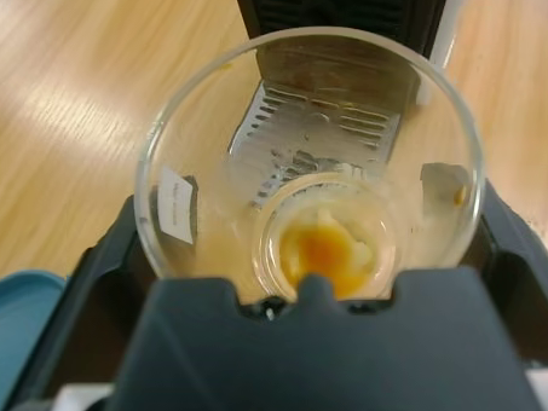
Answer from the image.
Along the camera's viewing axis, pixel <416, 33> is 14.1 centimetres out.
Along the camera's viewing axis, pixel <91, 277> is 8.4 centimetres out.
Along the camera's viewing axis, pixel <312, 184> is 12.9 centimetres out.
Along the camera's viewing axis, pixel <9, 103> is 27.3 centimetres out.
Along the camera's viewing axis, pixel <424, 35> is 14.3 centimetres out.
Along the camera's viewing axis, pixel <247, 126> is 11.4 centimetres out.
